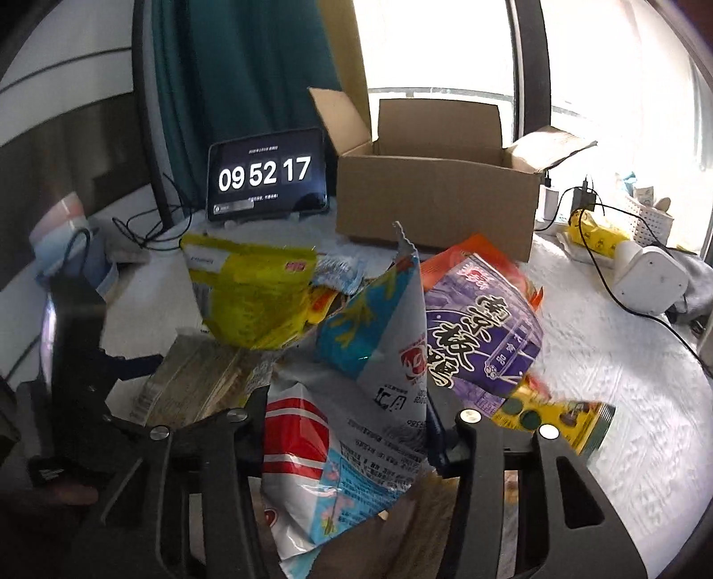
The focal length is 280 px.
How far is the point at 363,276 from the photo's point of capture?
0.287m

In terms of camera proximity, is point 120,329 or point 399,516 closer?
point 399,516

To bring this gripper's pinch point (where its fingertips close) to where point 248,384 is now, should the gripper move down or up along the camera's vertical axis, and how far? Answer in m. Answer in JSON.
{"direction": "down", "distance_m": 0.036}

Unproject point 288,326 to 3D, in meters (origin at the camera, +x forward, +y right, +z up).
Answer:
(0.220, -0.053, -0.028)

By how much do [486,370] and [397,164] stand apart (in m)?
0.260

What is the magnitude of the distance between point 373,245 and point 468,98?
5.790ft

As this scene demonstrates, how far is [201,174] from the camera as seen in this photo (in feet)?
1.897

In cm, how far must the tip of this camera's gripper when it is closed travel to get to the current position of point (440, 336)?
7.2

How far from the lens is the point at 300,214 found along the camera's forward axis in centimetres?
50.2

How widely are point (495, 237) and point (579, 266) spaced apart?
17.3 cm

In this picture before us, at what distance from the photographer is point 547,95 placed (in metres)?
0.339

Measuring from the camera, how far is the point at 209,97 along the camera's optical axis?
1.478ft

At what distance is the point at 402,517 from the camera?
98 mm

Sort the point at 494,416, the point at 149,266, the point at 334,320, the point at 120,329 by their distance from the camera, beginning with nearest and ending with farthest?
the point at 334,320 → the point at 494,416 → the point at 120,329 → the point at 149,266

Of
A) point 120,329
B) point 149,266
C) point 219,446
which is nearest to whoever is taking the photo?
point 219,446

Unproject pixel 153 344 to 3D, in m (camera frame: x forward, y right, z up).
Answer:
(0.252, -0.231, -0.061)

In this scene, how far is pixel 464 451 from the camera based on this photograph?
6.5 centimetres

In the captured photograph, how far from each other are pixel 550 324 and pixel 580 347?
0.045m

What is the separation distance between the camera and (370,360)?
79mm

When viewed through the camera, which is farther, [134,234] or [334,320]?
[134,234]

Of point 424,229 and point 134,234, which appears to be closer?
point 424,229

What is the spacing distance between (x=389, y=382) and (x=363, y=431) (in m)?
0.019

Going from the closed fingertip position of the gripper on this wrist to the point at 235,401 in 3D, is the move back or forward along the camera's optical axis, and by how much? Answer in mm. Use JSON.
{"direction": "forward", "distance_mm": 57}

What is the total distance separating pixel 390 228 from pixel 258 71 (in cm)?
44.1

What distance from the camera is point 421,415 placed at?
0.078m

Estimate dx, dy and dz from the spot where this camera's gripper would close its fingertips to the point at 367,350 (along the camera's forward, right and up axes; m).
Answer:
(-0.050, 0.003, 0.019)

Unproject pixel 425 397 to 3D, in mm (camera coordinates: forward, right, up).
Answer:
(79, 22, -33)
